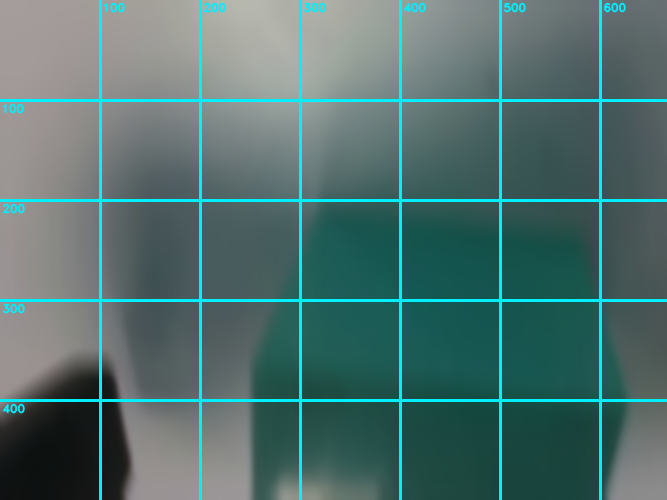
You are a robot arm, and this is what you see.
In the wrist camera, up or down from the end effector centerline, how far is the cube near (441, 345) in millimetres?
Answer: up 25 millimeters
